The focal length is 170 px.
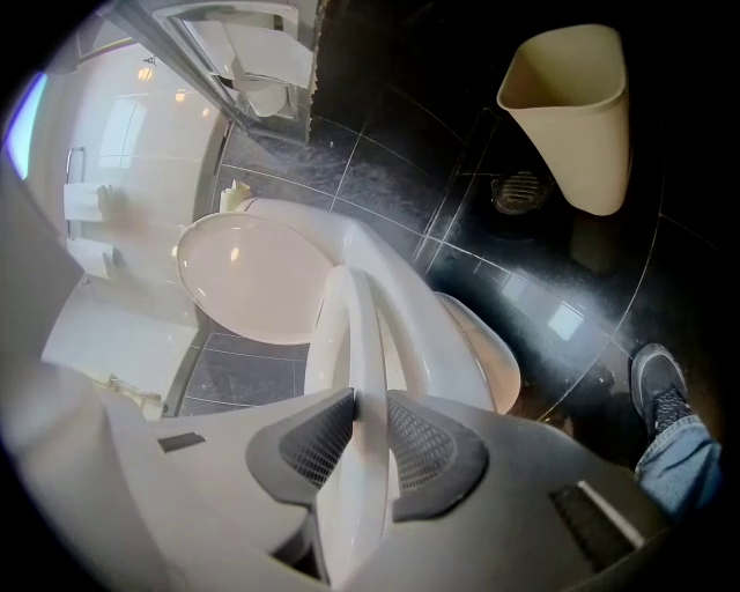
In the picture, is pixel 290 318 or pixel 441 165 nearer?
pixel 290 318

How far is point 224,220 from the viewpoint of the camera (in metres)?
0.30

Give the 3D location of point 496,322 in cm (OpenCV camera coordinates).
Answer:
(34.3, 5.7, 41.6)

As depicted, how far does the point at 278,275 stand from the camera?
387mm

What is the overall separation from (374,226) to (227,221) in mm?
487

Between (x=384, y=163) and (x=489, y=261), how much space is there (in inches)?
19.05

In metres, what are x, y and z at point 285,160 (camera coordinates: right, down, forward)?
(-0.270, -0.444, 0.428)

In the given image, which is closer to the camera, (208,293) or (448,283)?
(208,293)

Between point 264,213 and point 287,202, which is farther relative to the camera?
point 287,202

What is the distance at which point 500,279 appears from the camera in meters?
0.42

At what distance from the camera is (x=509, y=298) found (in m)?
0.39

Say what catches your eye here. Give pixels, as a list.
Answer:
- glossy black floor (565, 319)
- white toilet seat (354, 337)

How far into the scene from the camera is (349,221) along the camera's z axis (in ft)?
1.46

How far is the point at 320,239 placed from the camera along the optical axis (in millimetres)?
381

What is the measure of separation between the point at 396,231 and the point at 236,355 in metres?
0.85

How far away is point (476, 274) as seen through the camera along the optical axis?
0.49 meters

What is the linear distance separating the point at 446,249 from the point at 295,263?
20.93 inches

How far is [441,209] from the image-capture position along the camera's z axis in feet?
2.17
